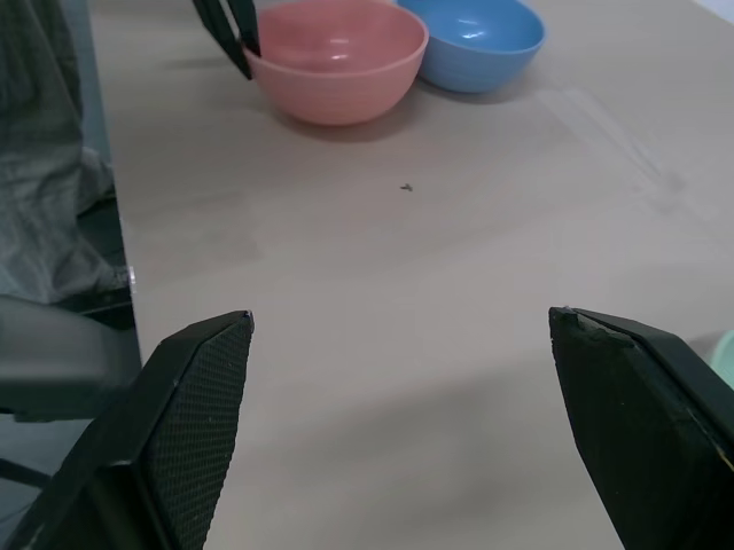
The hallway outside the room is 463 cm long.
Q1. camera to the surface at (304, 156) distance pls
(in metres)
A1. Close to 0.316 meters.

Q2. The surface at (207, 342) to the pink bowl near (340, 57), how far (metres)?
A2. My estimate is 0.356 meters.

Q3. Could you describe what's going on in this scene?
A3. A pale tabletop stretches across the view, with a pink bowl and a blue bowl close together near the top. Dark gripper fingers frame the lower part of the photo, and another dark, two-pronged object touches the rim of the pink bowl. Grey-green fabric hangs beyond the table's left edge, and a bit of something light green peeks in at the right.

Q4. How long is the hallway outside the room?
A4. The hallway is 463 cm long.

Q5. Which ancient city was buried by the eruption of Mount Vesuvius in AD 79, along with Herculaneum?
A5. Pompeii

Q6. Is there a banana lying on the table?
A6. No, there's no banana on the table.

